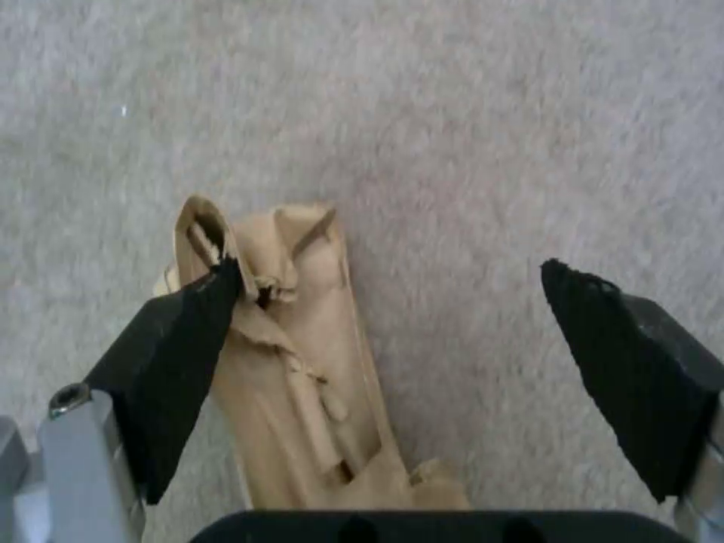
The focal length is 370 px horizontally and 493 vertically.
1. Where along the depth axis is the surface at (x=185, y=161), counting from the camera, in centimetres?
17.1 centimetres
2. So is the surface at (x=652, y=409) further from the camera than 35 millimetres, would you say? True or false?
true
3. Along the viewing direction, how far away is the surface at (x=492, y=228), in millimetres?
164 millimetres
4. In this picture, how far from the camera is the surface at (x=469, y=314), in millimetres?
157 millimetres
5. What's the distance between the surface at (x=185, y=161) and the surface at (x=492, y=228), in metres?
0.143 metres
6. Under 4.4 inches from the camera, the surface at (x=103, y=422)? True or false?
true
